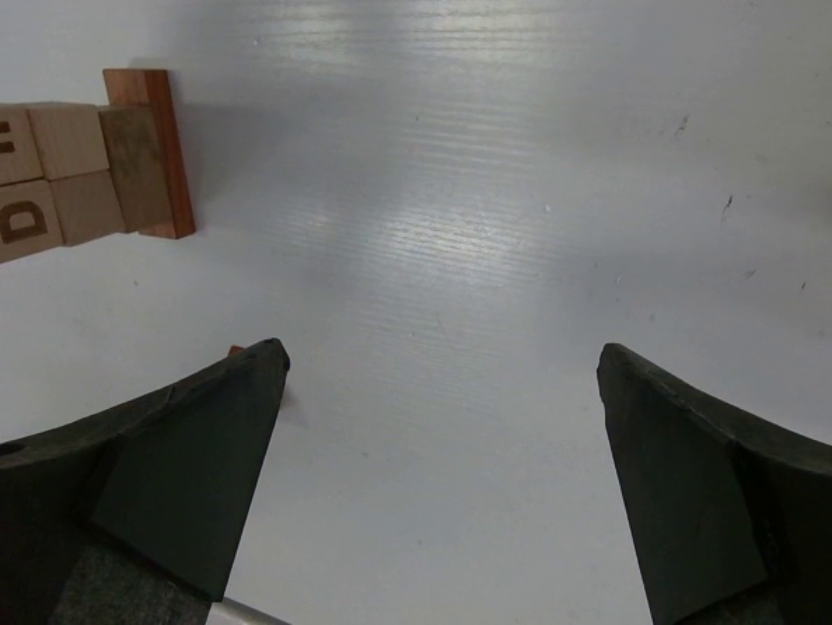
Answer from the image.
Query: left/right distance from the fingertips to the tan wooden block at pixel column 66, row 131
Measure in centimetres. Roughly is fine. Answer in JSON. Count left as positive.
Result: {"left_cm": 17}
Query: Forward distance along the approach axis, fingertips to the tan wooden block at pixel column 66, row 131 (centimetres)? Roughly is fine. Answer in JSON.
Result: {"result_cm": 12}
